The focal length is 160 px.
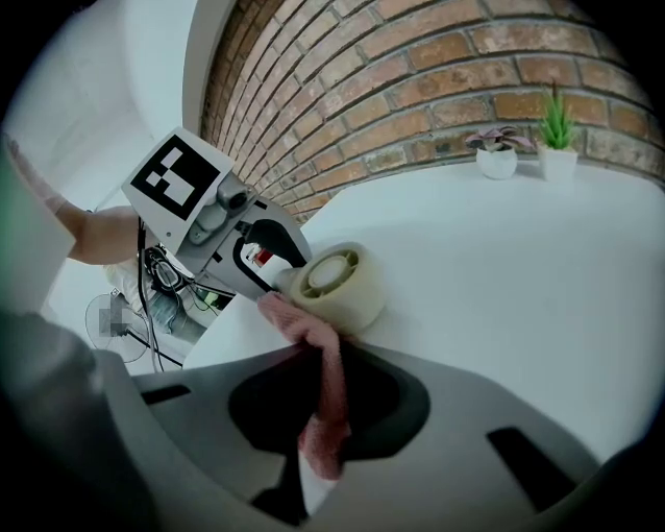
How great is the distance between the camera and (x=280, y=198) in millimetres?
711

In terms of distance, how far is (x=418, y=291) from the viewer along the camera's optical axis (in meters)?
0.117

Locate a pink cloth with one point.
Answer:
[331,391]

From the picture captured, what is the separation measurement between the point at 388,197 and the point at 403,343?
0.812ft

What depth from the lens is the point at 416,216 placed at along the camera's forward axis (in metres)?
0.185

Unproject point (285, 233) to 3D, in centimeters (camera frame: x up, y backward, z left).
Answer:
(3.8, -17.5, 5.5)

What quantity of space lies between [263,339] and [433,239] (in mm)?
217

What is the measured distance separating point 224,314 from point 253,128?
64.6 centimetres

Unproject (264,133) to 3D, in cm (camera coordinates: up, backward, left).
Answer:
(47.9, -43.9, 24.8)

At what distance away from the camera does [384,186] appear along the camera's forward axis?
30.9 centimetres

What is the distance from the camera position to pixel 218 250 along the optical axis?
130mm

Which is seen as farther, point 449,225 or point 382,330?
point 449,225

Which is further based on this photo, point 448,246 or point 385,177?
point 385,177

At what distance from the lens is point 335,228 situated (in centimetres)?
27.5

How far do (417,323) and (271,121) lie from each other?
2.111 feet

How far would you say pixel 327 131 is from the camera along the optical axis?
1.104ft

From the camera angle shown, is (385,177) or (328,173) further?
(328,173)

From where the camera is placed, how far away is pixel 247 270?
5.85 inches
